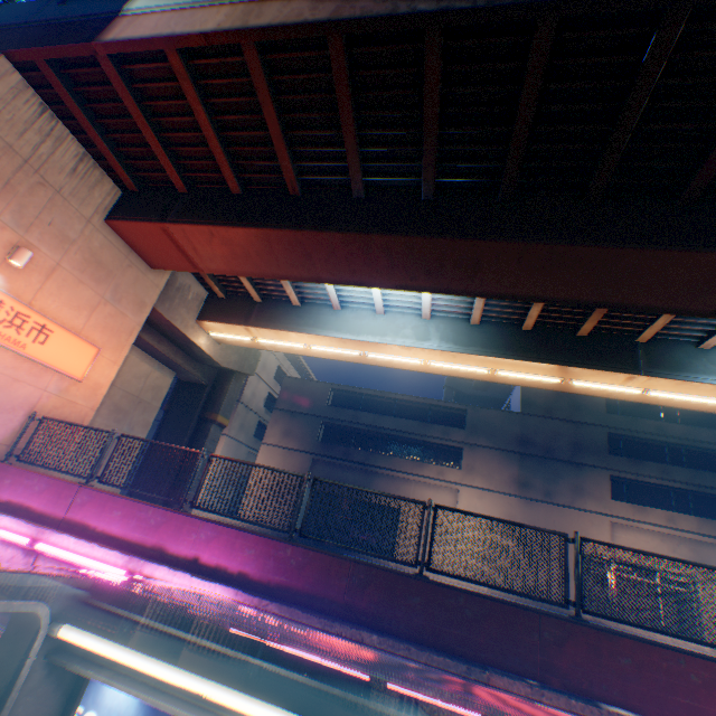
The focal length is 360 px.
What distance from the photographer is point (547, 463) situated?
25281 mm

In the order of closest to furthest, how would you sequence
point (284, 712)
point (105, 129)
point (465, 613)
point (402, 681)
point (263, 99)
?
point (284, 712) → point (402, 681) → point (465, 613) → point (263, 99) → point (105, 129)

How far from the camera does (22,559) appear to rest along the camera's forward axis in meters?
7.08

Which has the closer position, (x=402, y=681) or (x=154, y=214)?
(x=402, y=681)

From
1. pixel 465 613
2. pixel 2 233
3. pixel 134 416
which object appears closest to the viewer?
pixel 465 613

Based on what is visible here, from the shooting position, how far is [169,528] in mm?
6953

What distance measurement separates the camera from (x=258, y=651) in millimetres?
2482

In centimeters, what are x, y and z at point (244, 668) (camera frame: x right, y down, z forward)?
(-79, 216, 249)

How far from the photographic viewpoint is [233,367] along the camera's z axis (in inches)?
723

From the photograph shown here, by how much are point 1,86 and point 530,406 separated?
30088mm

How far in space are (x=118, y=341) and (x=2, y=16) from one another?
8.61m

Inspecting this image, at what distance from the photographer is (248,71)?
7.59 meters

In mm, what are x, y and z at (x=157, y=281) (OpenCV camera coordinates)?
(-7025, -2681, 12523)

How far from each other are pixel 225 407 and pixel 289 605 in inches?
573

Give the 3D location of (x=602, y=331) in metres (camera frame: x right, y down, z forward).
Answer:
(8.35, -0.90, 12.23)

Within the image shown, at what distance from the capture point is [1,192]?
8.02m

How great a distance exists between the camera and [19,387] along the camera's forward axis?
8875 mm

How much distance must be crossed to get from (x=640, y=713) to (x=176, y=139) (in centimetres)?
1436

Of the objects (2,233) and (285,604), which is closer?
(285,604)

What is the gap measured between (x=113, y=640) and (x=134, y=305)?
11.3 meters

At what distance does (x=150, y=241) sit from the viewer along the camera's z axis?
35.4ft

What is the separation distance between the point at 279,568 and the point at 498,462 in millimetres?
22940

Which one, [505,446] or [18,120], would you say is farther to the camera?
[505,446]
